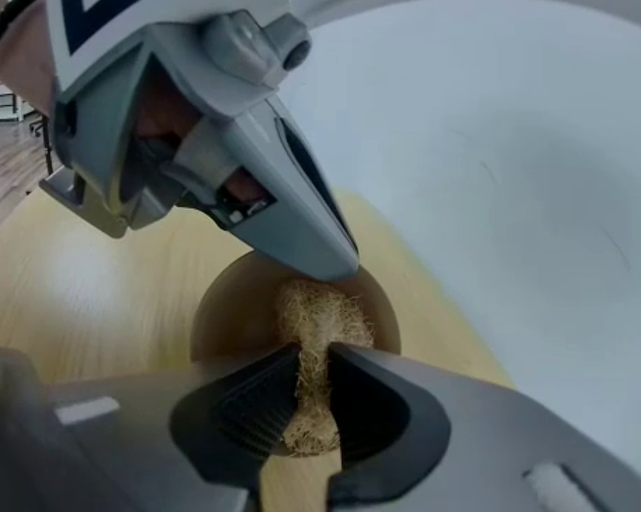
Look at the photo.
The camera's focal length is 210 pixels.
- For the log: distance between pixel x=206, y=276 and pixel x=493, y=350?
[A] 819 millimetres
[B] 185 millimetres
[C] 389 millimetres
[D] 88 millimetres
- C
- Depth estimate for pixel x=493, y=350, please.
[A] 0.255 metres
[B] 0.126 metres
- A
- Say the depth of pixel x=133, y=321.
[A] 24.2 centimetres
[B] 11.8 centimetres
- B
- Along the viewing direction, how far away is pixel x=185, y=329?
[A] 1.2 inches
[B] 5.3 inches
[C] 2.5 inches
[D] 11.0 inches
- B
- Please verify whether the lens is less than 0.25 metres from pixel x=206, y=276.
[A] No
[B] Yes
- B
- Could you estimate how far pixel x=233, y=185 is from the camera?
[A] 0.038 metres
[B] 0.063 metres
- B
